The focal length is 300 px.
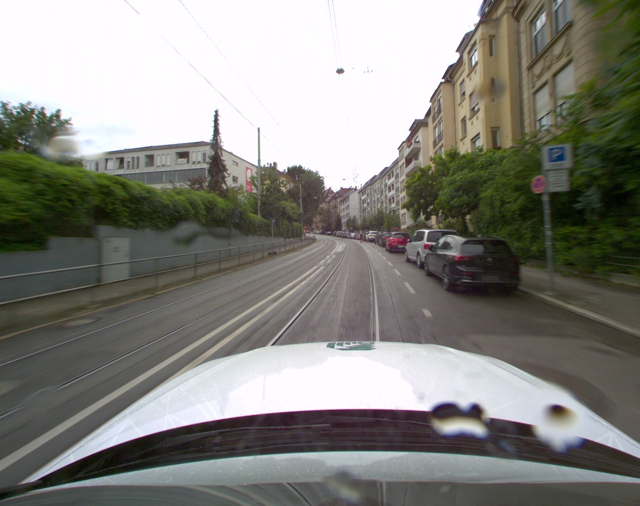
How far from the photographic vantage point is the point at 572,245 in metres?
8.61

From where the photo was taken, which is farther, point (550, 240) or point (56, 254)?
point (550, 240)

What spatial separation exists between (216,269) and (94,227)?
4480 mm

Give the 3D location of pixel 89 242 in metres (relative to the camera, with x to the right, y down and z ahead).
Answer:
(-7.15, -0.37, 10.00)

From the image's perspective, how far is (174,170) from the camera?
5039 cm

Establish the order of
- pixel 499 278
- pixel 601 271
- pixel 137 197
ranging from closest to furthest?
pixel 499 278 → pixel 601 271 → pixel 137 197

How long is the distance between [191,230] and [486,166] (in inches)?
610

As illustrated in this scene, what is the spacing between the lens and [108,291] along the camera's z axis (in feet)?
29.2

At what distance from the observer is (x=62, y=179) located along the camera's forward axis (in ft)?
29.9

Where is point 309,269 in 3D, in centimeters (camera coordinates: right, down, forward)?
(-40, 65, 1291)

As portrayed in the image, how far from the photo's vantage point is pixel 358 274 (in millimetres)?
10479

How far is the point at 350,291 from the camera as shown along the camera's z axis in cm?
748

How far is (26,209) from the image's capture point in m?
8.31

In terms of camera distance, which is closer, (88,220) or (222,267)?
(88,220)

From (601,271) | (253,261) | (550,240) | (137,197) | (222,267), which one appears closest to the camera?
(601,271)

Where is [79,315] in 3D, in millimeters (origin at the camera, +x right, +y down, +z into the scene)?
(-4811, 1221, 6597)

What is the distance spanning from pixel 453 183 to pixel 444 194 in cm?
88

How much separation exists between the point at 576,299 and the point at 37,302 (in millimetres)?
12057

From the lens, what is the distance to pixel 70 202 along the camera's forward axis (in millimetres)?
9396

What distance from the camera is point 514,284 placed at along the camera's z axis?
21.8 feet

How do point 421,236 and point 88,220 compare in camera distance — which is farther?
point 421,236

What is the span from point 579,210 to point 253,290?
10511mm

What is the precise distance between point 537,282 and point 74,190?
44.6 feet
